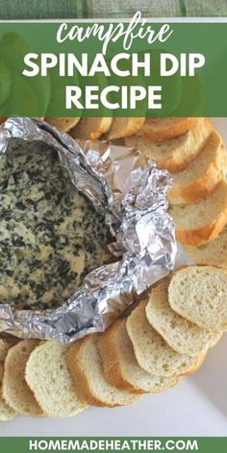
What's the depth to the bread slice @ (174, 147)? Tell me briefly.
Depth: 101.6 centimetres.
